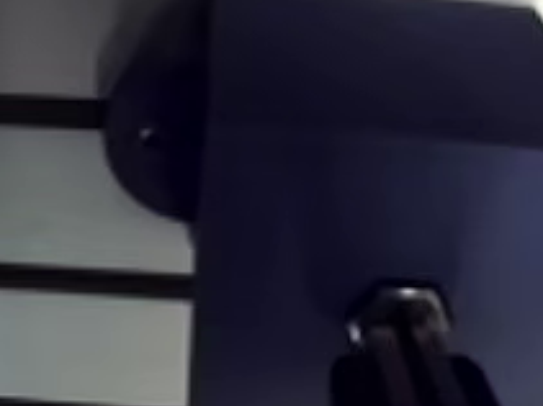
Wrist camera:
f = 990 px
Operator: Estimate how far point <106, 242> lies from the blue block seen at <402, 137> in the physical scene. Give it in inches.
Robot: 4.5
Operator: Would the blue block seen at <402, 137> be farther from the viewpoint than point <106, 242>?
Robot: no
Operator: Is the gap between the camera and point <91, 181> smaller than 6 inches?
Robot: no
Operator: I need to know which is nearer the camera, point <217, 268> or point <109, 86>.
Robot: point <217, 268>
